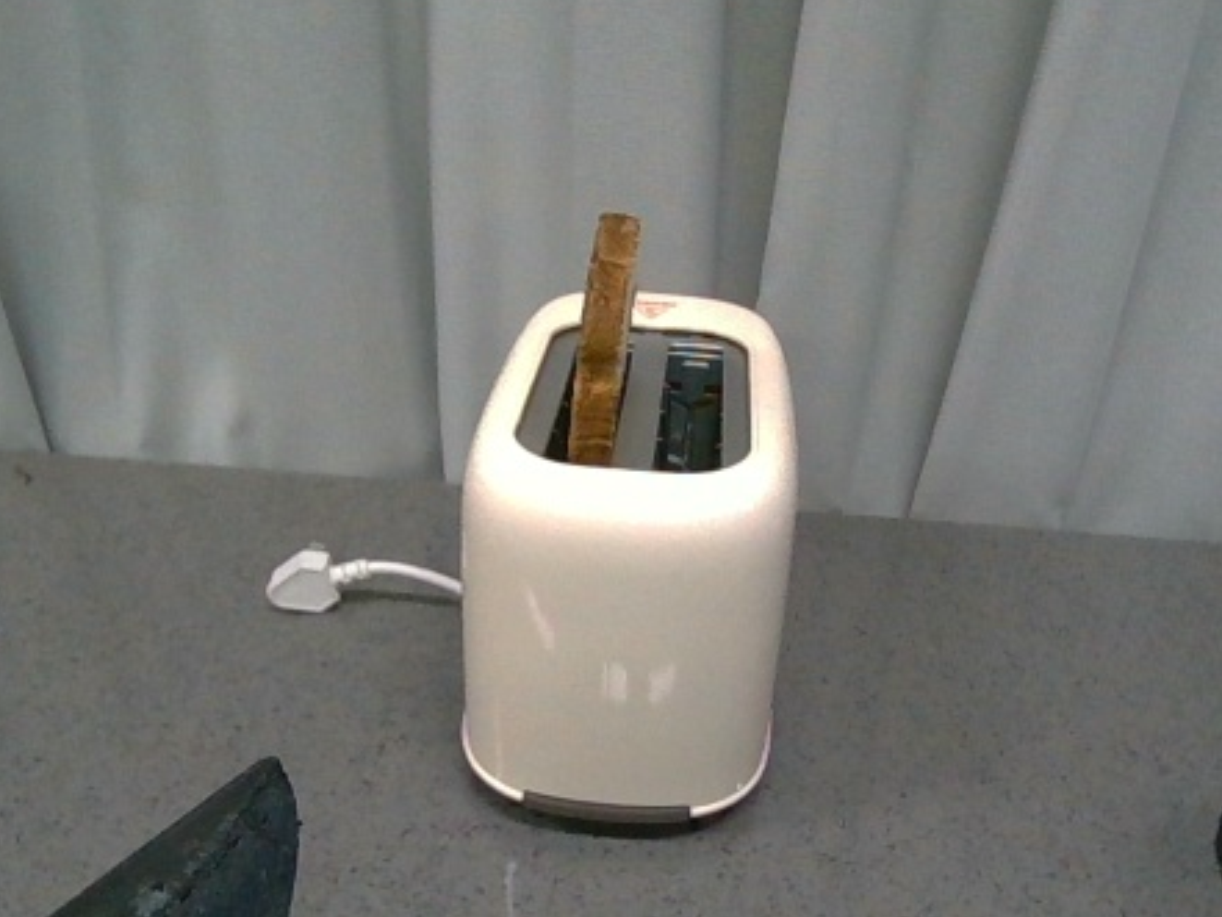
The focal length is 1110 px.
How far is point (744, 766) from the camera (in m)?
0.47
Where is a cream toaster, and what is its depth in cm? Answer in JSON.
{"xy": [619, 588], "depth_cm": 40.4}
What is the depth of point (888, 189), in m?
0.61
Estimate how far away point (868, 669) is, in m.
0.59
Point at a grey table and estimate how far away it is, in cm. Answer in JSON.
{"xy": [1010, 779], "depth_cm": 51.9}
